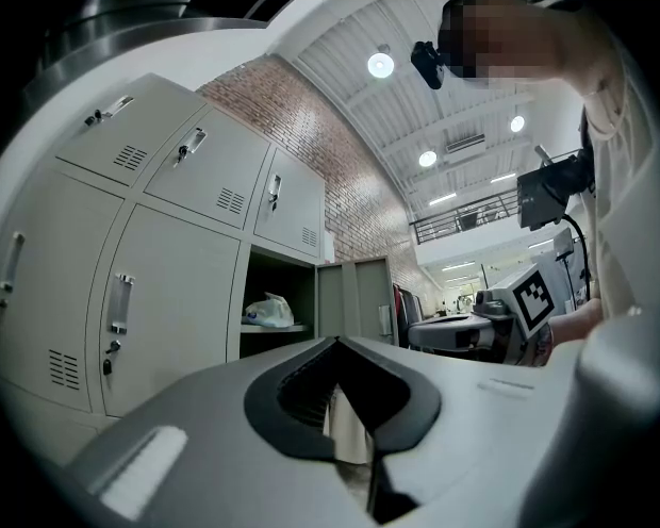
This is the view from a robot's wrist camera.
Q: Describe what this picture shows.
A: A fisheye view from a gripper shows a bank of grey metal lockers, a brick wall, a bright ceiling with round lights, and a person at the right with a device bearing a black-and-white square marker.
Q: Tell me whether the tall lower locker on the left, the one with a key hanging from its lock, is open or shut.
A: The tall lower locker with the hanging key is shut.
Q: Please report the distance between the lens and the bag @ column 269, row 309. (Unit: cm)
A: 45.0
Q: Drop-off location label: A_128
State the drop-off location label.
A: The drop-off location label is A_128.
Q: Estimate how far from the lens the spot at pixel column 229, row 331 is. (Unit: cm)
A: 30.8
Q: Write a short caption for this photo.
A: A wide-angle view of grey lockers beside a brick wall, with a person holding equipment on the right.
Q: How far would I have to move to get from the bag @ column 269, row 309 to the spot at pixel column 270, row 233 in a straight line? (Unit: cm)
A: 22.5
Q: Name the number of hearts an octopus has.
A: Three hearts
